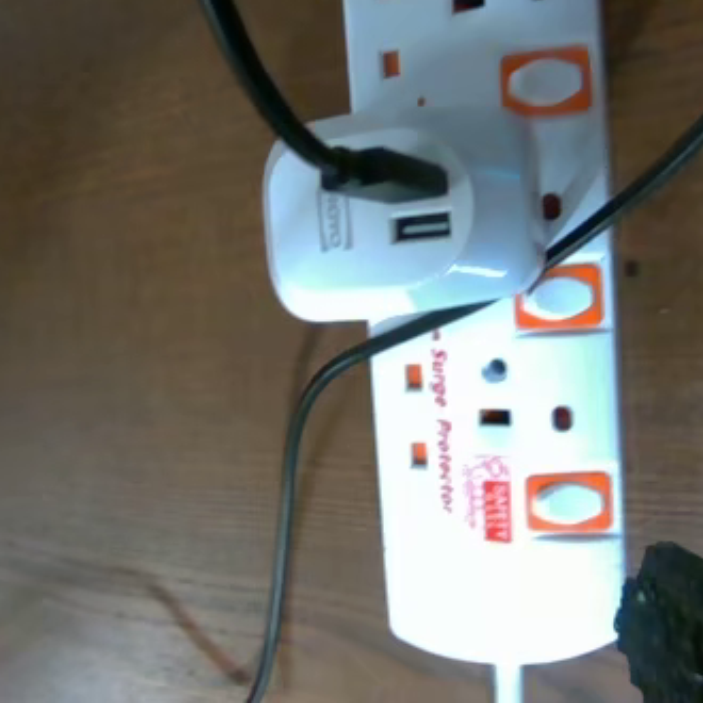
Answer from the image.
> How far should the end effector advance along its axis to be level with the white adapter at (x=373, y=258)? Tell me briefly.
8.1 centimetres ahead.
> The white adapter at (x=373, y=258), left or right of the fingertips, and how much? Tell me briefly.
Roughly 1.5 centimetres right for the white adapter at (x=373, y=258).
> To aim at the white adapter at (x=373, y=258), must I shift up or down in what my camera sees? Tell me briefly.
The gripper should go up.
